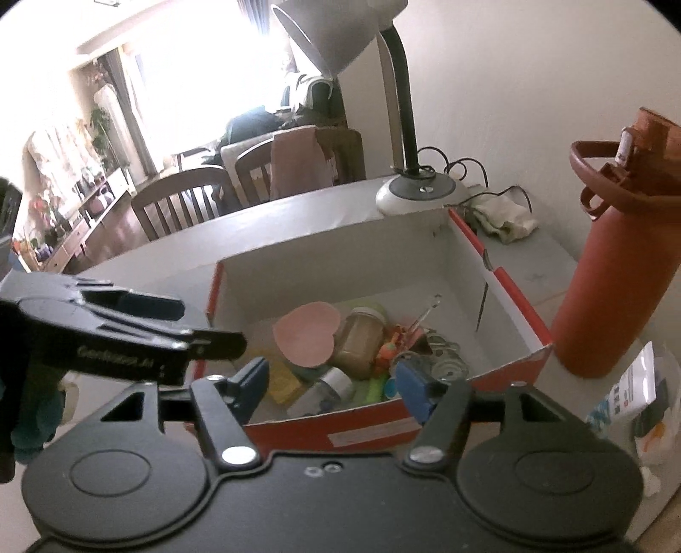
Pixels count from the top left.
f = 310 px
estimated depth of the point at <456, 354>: 307 mm
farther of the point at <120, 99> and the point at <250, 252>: the point at <120, 99>
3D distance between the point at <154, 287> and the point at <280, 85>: 4134 mm
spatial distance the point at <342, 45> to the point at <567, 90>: 357 mm
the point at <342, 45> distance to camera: 301 mm
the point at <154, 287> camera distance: 538 mm
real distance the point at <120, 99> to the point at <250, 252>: 5223 mm
